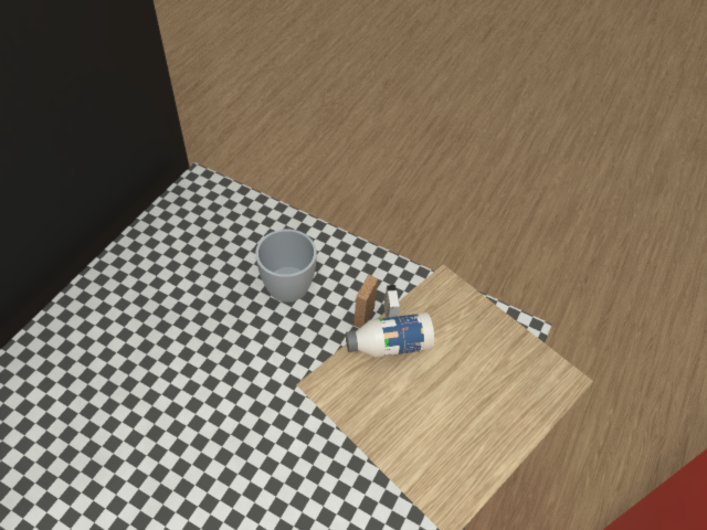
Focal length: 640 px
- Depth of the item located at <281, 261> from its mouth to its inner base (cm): 7.8
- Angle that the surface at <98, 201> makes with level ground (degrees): 90
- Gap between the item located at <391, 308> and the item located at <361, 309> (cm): 1.5
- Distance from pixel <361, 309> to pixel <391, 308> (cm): 4.4
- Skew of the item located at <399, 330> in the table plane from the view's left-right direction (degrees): 10
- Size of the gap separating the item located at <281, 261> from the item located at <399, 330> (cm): 9.6
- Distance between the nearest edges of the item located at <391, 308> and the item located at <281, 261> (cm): 11.1
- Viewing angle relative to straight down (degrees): 37
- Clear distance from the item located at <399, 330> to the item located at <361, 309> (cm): 0.7
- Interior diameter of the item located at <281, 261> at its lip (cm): 8.2
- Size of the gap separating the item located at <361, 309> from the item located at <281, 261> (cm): 8.0
